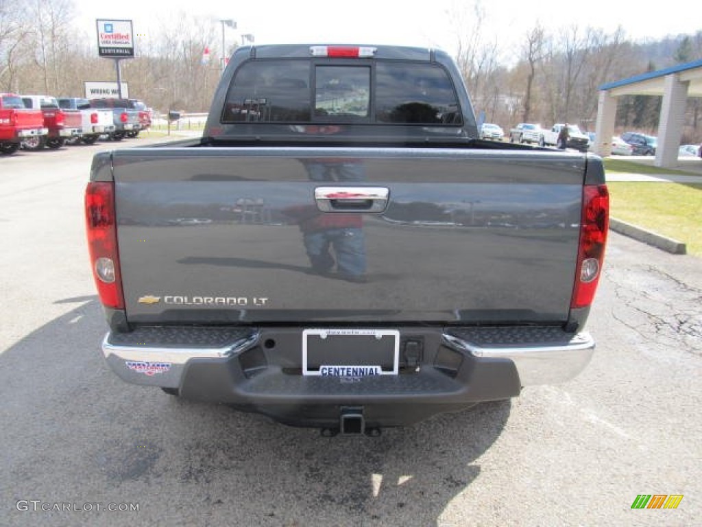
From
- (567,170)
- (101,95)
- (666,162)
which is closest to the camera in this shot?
(567,170)

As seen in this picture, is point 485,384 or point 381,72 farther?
point 381,72

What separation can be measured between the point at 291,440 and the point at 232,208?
5.03ft

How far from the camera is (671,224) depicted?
10.2 meters

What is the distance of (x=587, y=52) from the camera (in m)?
78.9

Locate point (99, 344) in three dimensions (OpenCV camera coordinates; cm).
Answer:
(-204, 66, 460)

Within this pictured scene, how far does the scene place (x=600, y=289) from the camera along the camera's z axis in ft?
21.1

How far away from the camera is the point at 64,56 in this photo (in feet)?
205

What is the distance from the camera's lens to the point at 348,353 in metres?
2.55

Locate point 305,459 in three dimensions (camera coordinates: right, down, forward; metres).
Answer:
(-0.25, 1.06, 3.08)

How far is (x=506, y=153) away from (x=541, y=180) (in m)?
0.20

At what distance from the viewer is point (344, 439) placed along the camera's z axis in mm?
3295

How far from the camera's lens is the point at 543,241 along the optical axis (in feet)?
8.07

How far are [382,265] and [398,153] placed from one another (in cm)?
48

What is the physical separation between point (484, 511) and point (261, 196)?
1.79 meters

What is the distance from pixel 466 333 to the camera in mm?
2561

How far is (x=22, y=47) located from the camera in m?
53.3

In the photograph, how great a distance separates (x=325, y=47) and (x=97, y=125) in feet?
83.8

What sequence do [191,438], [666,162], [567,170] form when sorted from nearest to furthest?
[567,170] → [191,438] → [666,162]

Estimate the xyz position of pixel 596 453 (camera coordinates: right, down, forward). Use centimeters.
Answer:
(138, 107, 320)

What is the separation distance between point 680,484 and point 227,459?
2.36 metres

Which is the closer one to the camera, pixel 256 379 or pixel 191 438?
pixel 256 379

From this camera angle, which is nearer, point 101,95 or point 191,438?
point 191,438
